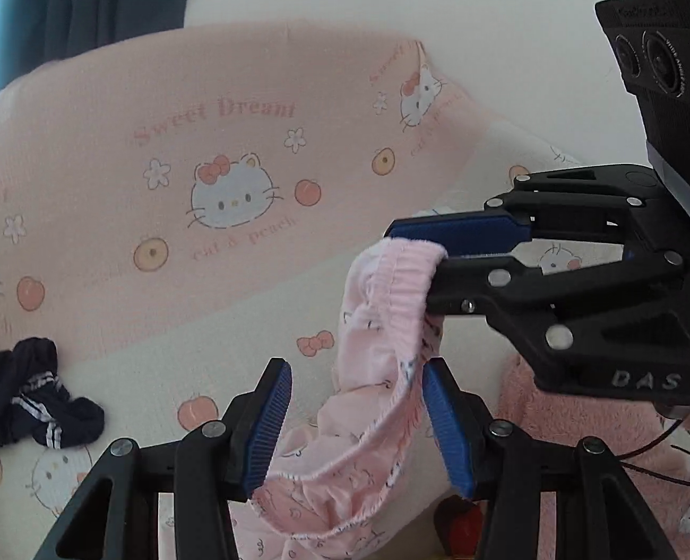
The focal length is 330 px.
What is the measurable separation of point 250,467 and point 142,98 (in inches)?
23.53

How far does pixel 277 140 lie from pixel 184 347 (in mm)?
439

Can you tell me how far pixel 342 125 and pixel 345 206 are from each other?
194 mm

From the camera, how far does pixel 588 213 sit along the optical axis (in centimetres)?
10.4

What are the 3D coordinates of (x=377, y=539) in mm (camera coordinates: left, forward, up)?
(-31, 263, -271)

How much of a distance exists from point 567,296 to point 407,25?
3.160 ft

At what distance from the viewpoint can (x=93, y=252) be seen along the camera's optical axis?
44.7 cm

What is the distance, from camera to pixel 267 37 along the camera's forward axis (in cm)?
49.9

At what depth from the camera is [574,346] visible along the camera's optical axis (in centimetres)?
6.3

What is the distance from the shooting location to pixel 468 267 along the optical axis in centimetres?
9.9

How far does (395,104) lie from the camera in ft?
2.394

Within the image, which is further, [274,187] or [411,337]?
[274,187]

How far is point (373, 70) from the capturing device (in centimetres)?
67.6

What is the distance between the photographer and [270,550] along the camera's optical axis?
0.794ft

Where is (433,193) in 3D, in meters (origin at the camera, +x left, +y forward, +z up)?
(-0.201, 0.714, 0.198)

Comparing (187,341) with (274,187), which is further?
(274,187)

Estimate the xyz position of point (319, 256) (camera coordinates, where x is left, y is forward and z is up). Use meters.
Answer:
(0.046, 0.581, 0.041)

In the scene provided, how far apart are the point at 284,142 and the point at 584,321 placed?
662 millimetres

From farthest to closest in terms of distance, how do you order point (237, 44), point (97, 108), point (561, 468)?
point (237, 44) → point (97, 108) → point (561, 468)

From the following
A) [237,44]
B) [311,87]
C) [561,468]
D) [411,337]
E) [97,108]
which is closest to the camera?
[561,468]

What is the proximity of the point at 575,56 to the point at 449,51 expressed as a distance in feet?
1.093

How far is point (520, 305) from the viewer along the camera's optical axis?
8.0 centimetres
